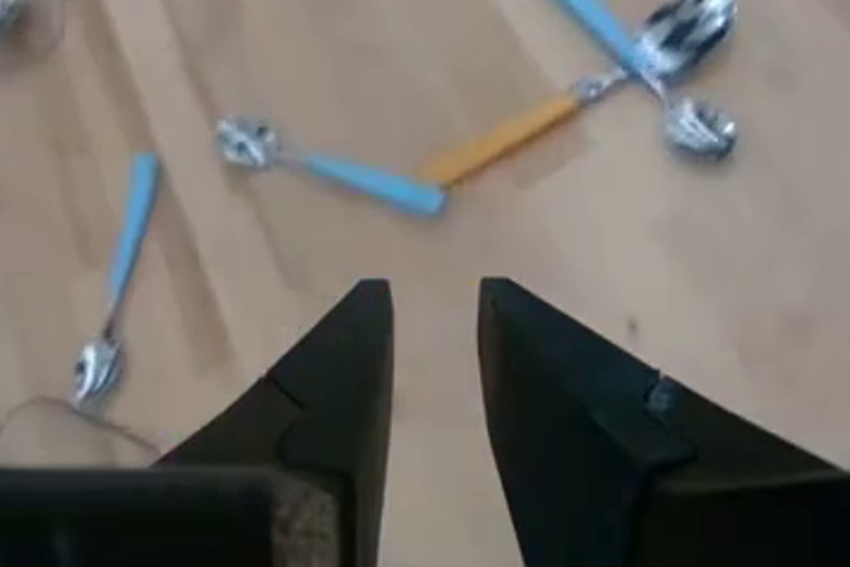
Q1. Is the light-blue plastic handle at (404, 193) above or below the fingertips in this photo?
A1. Above

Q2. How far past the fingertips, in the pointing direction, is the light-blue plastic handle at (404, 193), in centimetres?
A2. 31.8 centimetres

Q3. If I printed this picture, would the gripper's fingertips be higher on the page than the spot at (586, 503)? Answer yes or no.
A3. Yes

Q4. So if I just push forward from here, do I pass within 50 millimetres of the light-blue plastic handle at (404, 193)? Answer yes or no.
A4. No

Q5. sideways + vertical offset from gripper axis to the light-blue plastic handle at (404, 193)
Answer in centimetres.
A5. 1.7 centimetres to the right; 11.0 centimetres down

